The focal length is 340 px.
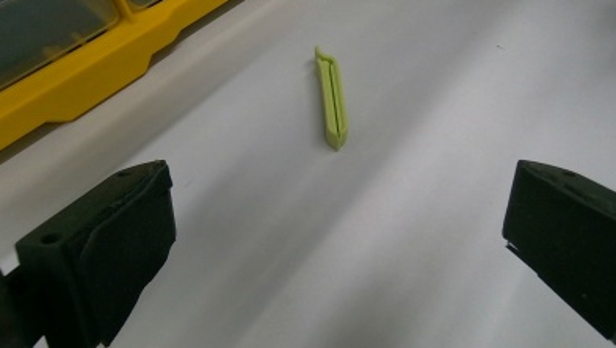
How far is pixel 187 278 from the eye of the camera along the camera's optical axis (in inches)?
5.70

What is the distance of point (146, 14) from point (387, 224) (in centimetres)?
17.5

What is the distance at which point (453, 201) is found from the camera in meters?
0.161

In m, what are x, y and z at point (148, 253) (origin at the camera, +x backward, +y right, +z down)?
(-0.077, -0.036, 0.018)

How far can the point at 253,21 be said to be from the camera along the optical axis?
22.8 centimetres

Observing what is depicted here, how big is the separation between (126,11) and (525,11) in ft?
0.838

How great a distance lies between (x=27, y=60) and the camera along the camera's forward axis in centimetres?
16.8

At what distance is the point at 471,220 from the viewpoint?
0.512 feet

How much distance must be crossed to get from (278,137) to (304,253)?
64mm

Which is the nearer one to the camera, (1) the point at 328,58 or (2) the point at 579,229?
(2) the point at 579,229

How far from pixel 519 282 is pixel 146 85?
217mm

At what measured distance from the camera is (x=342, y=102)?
0.178 meters

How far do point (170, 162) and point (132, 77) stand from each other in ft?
0.212

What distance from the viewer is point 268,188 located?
0.166 metres

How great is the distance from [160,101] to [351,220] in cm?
12.7

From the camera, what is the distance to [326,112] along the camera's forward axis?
0.174 meters

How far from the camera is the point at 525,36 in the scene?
218 mm

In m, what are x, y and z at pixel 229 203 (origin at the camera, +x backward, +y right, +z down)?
(-0.162, -0.037, 0.014)

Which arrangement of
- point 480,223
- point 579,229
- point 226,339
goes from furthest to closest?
point 480,223 > point 226,339 > point 579,229

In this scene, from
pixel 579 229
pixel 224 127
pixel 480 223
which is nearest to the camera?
pixel 579 229

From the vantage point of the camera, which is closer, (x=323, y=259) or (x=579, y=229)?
(x=579, y=229)

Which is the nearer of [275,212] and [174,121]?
[275,212]

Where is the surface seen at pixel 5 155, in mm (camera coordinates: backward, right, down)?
(-176, -155, -9)
